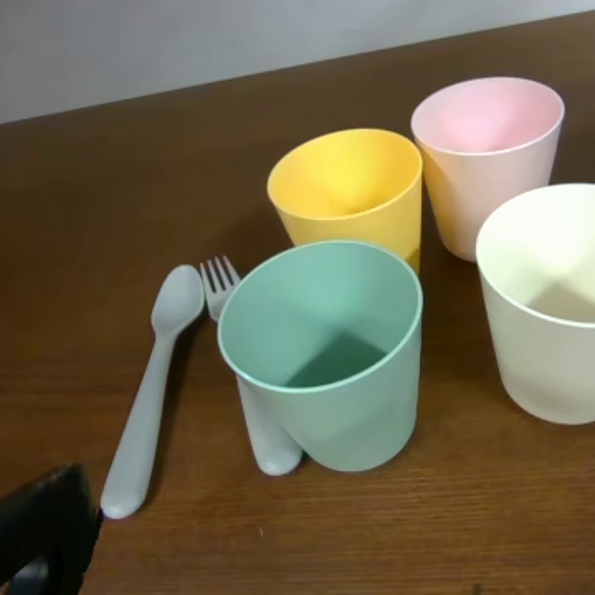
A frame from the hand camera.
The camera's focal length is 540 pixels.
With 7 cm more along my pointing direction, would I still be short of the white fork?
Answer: Yes
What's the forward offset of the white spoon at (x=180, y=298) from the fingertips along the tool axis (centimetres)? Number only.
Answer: 22.8
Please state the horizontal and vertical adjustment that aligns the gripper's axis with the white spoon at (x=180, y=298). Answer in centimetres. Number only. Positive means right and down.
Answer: -10.9, 7.4
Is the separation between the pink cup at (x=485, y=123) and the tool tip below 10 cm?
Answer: No
